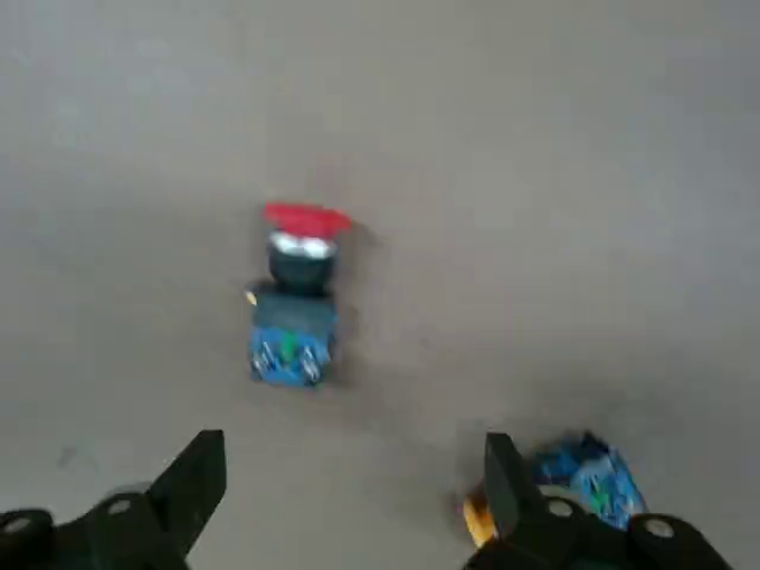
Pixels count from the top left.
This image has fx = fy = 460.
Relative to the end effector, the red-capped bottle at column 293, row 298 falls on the left.
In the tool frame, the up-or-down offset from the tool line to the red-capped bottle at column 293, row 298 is 1.6 inches up.
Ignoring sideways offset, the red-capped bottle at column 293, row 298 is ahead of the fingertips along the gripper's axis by 2.1 inches.
